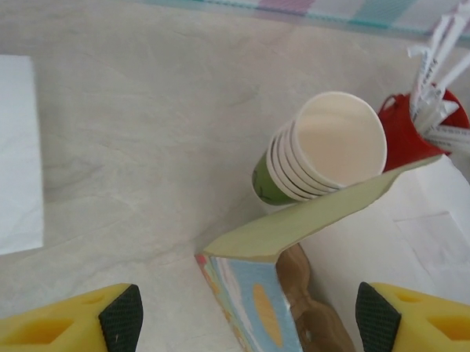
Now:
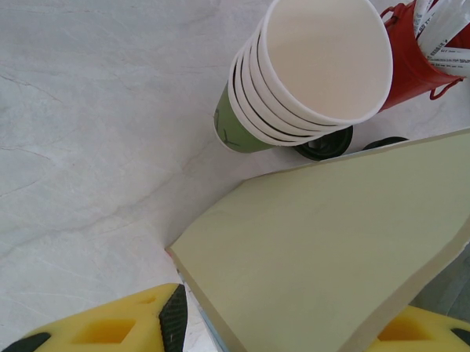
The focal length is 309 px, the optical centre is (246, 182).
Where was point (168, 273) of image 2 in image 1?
[209, 301]
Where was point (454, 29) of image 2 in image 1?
[436, 120]
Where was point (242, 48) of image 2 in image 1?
[279, 130]
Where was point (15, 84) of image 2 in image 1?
[108, 149]
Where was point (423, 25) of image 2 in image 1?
[415, 113]
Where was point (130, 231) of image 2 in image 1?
[182, 265]
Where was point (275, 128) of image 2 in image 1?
[301, 188]
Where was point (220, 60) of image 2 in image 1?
[257, 132]
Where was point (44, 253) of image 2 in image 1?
[116, 278]
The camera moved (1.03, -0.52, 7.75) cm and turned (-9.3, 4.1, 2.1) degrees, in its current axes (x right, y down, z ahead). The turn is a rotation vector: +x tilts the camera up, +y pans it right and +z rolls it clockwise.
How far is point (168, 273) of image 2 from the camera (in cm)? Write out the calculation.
Same point in image 1: (209, 301)
Lens distortion: small
Corrected for the turn = (209, 301) rotated by (9.3, -4.1, -2.1) degrees = (192, 249)
Parallax in x = 192 − 168 = 24 px
Pixels from centre = 192 − 246 = -54 px
Depth = (focal length × move right − pixels from centre × move ahead) / parallax = (309 × 1.03 − (-54) × 7.75) / 24 = (318.27 − (-418.5)) / 24 = 736.77 / 24 = 30.7 cm
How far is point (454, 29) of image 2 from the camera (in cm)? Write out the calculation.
Same point in image 1: (436, 120)
Lens distortion: small
Corrected for the turn = (436, 120) rotated by (9.3, -4.1, -2.1) degrees = (412, 63)
Parallax in x = 412 − 454 = -42 px
Pixels from centre = 412 − 246 = 166 px
Depth = (focal length × move right − pixels from centre × move ahead) / parallax = (309 × 1.03 − 166 × 7.75) / (-42) = (318.27 − 1286.5) / (-42) = -968.23 / (-42) = 23.1 cm
